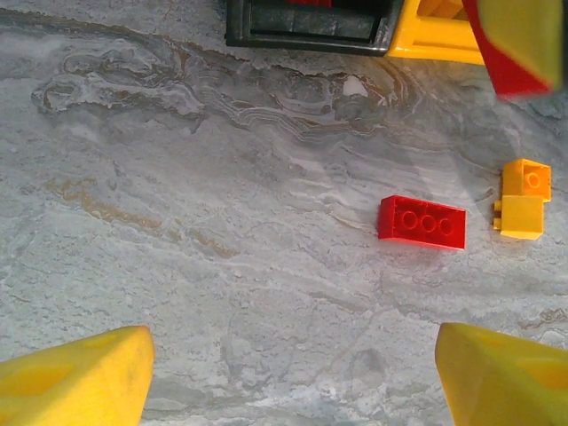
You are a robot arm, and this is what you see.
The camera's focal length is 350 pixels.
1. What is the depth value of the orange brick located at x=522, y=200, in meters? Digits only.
0.286
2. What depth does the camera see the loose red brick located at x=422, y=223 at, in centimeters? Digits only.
25.9
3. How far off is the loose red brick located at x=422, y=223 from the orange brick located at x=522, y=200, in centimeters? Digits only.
9.9
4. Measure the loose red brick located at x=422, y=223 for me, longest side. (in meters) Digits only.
0.068
